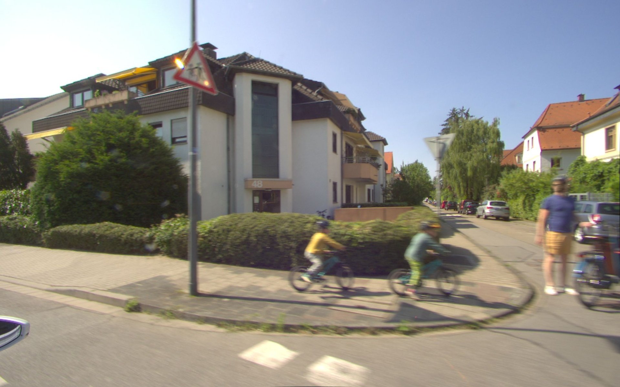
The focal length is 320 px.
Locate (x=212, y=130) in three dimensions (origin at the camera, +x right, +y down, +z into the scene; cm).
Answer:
(-470, -321, 1524)

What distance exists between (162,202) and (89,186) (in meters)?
2.28

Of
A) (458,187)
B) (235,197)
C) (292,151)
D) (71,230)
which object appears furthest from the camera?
(458,187)

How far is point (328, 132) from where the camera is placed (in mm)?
17372

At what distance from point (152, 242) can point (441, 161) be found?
819 centimetres

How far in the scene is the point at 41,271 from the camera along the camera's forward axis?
7279 millimetres

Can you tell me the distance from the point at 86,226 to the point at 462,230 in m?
16.6

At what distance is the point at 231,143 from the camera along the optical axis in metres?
16.5

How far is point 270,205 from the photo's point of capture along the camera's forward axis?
19687mm

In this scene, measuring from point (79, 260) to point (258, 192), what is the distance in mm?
9802

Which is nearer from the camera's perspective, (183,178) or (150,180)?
(150,180)

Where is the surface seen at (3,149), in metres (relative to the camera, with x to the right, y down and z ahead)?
(-16.89, -2.63, 17.44)

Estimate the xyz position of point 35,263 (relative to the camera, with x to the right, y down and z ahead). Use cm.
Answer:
(-704, 158, 810)

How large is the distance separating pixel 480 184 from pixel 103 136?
1862 inches

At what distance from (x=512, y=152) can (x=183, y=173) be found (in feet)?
211

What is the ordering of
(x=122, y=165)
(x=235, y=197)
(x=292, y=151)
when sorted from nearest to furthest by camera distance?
(x=122, y=165), (x=235, y=197), (x=292, y=151)

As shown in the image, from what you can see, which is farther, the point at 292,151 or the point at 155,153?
the point at 292,151

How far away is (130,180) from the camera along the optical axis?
10.8 m

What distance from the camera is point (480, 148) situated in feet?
152

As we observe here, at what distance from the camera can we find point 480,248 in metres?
9.55

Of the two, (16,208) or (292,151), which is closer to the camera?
(16,208)

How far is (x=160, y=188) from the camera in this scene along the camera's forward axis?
38.0 feet

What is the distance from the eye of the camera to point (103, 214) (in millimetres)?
10418
